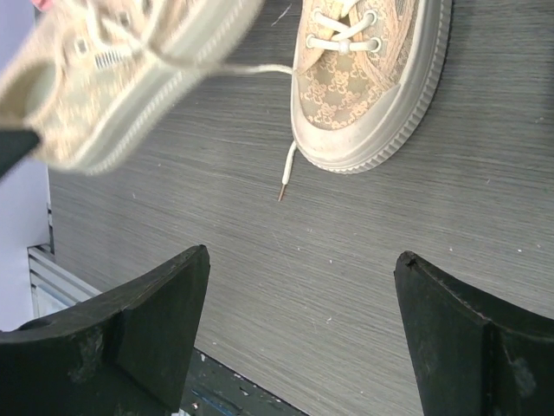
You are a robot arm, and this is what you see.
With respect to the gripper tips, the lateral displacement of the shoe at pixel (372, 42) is 4.3 centimetres right.
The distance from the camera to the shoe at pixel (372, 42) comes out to 22.7 centimetres.
